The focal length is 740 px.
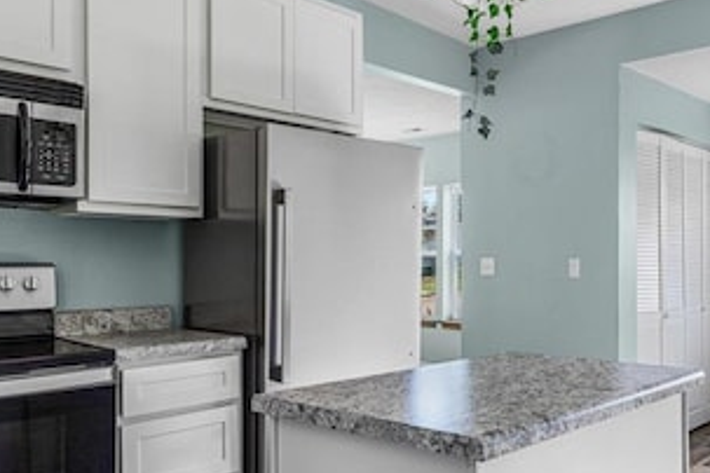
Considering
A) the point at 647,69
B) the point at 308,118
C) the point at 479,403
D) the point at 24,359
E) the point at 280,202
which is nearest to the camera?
the point at 479,403

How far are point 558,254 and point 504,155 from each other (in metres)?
0.73

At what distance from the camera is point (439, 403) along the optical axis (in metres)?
1.50

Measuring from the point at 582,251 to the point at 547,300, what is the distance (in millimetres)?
381

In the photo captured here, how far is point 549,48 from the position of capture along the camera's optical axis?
14.3ft

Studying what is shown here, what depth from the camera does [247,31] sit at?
3.10m

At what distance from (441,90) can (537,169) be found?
2.55 feet

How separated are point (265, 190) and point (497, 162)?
2.21m

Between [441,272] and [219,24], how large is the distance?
15.5 ft

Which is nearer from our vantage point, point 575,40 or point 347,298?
point 347,298

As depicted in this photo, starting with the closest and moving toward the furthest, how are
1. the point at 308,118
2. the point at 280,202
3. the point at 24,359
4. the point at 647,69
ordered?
the point at 24,359 → the point at 280,202 → the point at 308,118 → the point at 647,69

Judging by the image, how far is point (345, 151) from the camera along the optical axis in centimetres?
300

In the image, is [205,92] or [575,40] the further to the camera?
[575,40]

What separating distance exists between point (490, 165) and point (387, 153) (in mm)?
1672

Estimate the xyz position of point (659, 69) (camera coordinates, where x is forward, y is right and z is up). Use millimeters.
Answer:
(4047, 1729, 955)

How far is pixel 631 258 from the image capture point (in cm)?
405

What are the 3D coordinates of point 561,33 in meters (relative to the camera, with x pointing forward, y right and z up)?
(4.30, 1.22, 1.19)

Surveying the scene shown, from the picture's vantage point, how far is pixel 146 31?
2.84 meters

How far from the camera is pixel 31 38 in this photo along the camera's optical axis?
2591 millimetres

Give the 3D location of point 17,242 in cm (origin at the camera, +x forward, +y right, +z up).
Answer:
(286, -115, -3)

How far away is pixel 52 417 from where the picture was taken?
236 cm

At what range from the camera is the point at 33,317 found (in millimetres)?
2841
